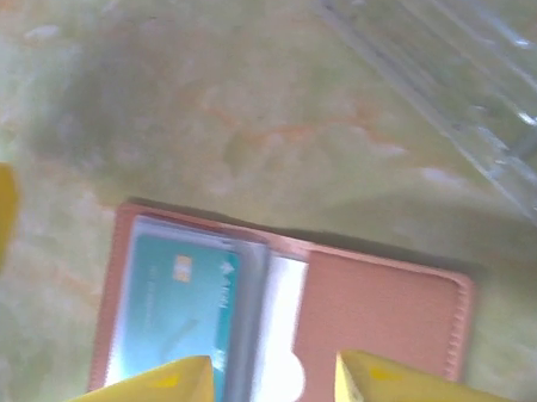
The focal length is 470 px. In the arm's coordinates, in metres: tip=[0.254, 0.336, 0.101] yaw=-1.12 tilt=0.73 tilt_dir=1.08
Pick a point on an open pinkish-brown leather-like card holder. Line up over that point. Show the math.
Open pinkish-brown leather-like card holder: at (387, 305)
Where the gripper would land: (383, 318)
Error right in the image ≈ 0.002 m
Error up in the image ≈ 0.005 m
Image right, in the arm's axes = (cos(yaw), sin(yaw)) = (cos(-1.12), sin(-1.12)) = (0.436, -0.900)
Image up, in the arm's axes = (-sin(yaw), cos(yaw)) = (0.900, 0.436)
Move = error right × image right + error up × image up = 0.002 × (0.436, -0.900) + 0.005 × (0.900, 0.436) = (0.005, 0.000) m
New position = tip + move = (0.254, 0.336) + (0.005, 0.000) = (0.259, 0.336) m
Length of the move = √(0.005² + 0.000²) = 0.005 m
Already lined up (within 0.02 m)? 0.005 < 0.02, so yes
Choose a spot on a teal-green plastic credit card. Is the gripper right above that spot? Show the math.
Teal-green plastic credit card: at (172, 305)
Where the gripper would land: (383, 318)
Error right in the image ≈ -0.089 m
Error up in the image ≈ 0.003 m
Image right, in the arm's axes = (cos(yaw), sin(yaw)) = (cos(-1.12), sin(-1.12)) = (0.436, -0.900)
Image up, in the arm's axes = (-sin(yaw), cos(yaw)) = (0.900, 0.436)
Move = error right × image right + error up × image up = -0.089 × (0.436, -0.900) + 0.003 × (0.900, 0.436) = (-0.036, 0.081) m
New position = tip + move = (0.254, 0.336) + (-0.036, 0.081) = (0.218, 0.417) m
Length of the move = √((-0.036)² + 0.081²) = 0.089 m
Lined up (within 0.02 m)? 0.089 ≥ 0.02, so no
